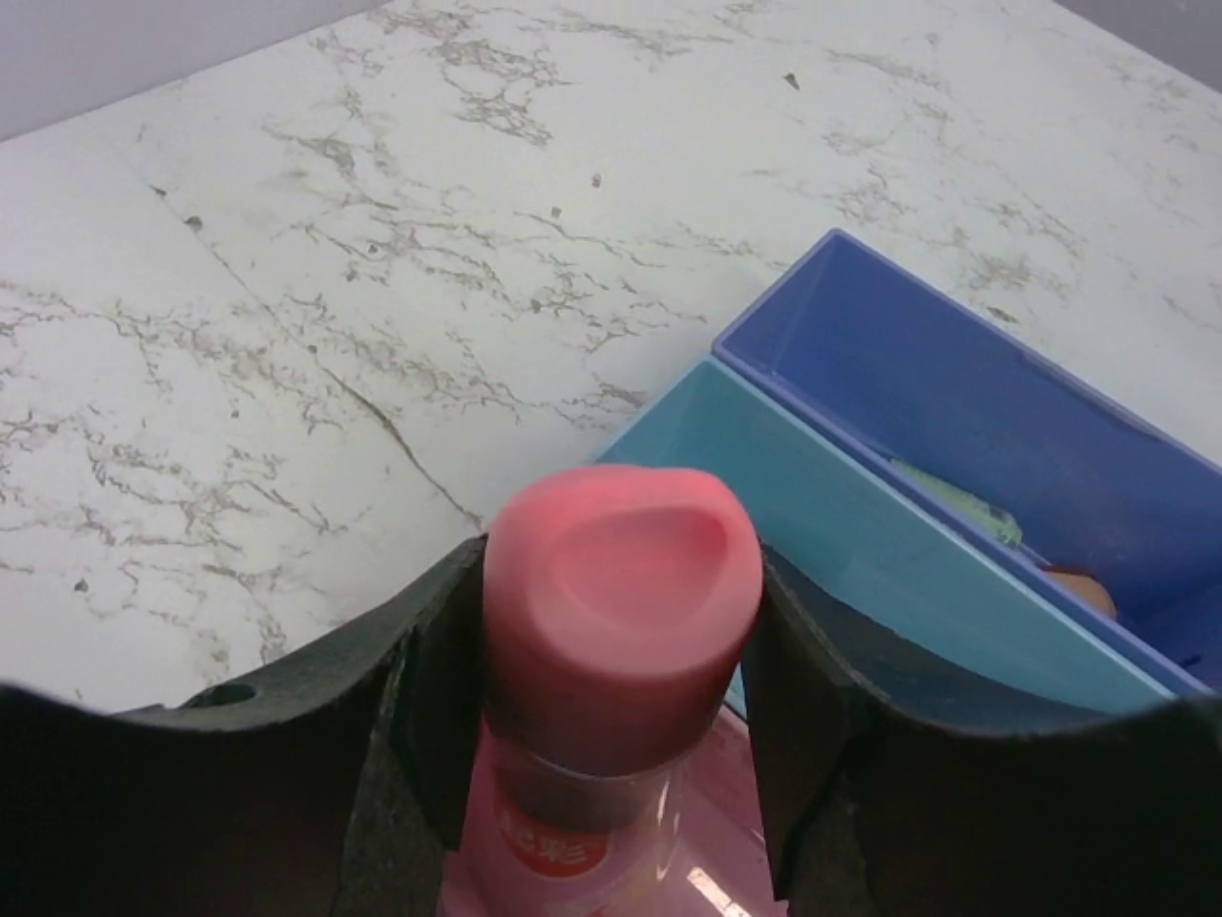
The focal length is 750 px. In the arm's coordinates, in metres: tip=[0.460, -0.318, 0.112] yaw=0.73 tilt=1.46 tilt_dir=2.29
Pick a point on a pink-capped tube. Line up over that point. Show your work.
Pink-capped tube: pixel (617, 608)
Going straight down, the gripper lands at: (613, 555)
Error right in the picture ≈ -0.002 m
Error up in the picture ≈ -0.026 m
Picture right, in the arm's axes = (cos(yaw), sin(yaw)) = (cos(0.73), sin(0.73)) = (0.745, 0.667)
Picture up, in the arm's axes = (-sin(yaw), cos(yaw)) = (-0.667, 0.745)
Move = error right × picture right + error up × picture up = -0.002 × (0.745, 0.667) + (-0.026) × (-0.667, 0.745) = (0.016, -0.021) m
Goal = tip + move = (0.460, -0.318) + (0.016, -0.021) = (0.476, -0.339) m
Distance to move = √(0.016² + (-0.021)²) = 0.026 m
Lined up before the move (within 0.02 m)? 0.026 ≥ 0.02, so no
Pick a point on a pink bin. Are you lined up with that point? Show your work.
Pink bin: pixel (736, 851)
Going straight down, the gripper lands at: (613, 555)
Error right in the picture ≈ 0.042 m
Error up in the picture ≈ -0.043 m
Picture right, in the arm's axes = (cos(yaw), sin(yaw)) = (cos(0.73), sin(0.73)) = (0.745, 0.667)
Picture up, in the arm's axes = (-sin(yaw), cos(yaw)) = (-0.667, 0.745)
Move = error right × picture right + error up × picture up = 0.042 × (0.745, 0.667) + (-0.043) × (-0.667, 0.745) = (0.060, -0.004) m
Goal = tip + move = (0.460, -0.318) + (0.060, -0.004) = (0.520, -0.322) m
Distance to move = √(0.060² + (-0.004)²) = 0.060 m
Lined up (within 0.02 m)? 0.060 ≥ 0.02, so no
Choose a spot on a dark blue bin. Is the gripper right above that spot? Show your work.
Dark blue bin: pixel (993, 411)
Going straight down, the gripper lands at: (613, 555)
Error right in the picture ≈ 0.125 m
Error up in the picture ≈ 0.078 m
Picture right, in the arm's axes = (cos(yaw), sin(yaw)) = (cos(0.73), sin(0.73)) = (0.745, 0.667)
Picture up, in the arm's axes = (-sin(yaw), cos(yaw)) = (-0.667, 0.745)
Move = error right × picture right + error up × picture up = 0.125 × (0.745, 0.667) + 0.078 × (-0.667, 0.745) = (0.041, 0.141) m
Goal = tip + move = (0.460, -0.318) + (0.041, 0.141) = (0.501, -0.177) m
Distance to move = √(0.041² + 0.141²) = 0.147 m
Lined up (within 0.02 m)? 0.147 ≥ 0.02, so no
